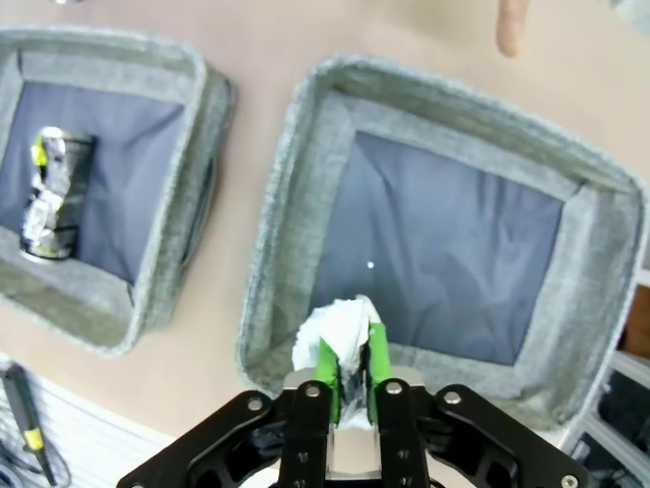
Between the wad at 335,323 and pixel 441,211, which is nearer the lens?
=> The wad at 335,323.
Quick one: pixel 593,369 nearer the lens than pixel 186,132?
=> No.
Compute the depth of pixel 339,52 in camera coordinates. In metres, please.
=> 0.280 m.
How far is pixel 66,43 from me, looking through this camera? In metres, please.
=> 0.225 m.
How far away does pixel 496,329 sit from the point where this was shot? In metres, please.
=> 0.308 m.
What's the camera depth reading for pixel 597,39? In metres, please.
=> 0.277 m.
